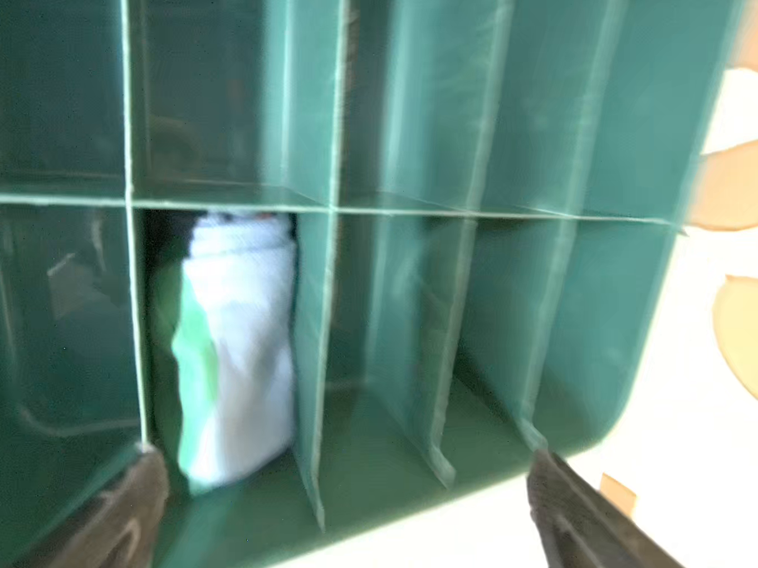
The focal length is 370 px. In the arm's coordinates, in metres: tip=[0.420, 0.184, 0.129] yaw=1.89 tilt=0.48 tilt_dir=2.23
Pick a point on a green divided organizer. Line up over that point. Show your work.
Green divided organizer: pixel (450, 95)
Spot straight below the gripper: (270, 350)
Error right in the image ≈ 0.081 m
Error up in the image ≈ 0.091 m
Image right, in the arm's axes = (cos(yaw), sin(yaw)) = (cos(1.89), sin(1.89)) = (-0.314, 0.949)
Image up, in the arm's axes = (-sin(yaw), cos(yaw)) = (-0.949, -0.314)
Move = error right · image right + error up · image up = 0.081 · (-0.314, 0.949) + 0.091 · (-0.949, -0.314) = (-0.112, 0.048) m
Goal = tip + move = (0.420, 0.184) + (-0.112, 0.048) = (0.308, 0.232) m
Distance to move = √((-0.112)² + 0.048²) = 0.122 m
Lined up to begin with (within 0.02 m)? 0.122 ≥ 0.02, so no
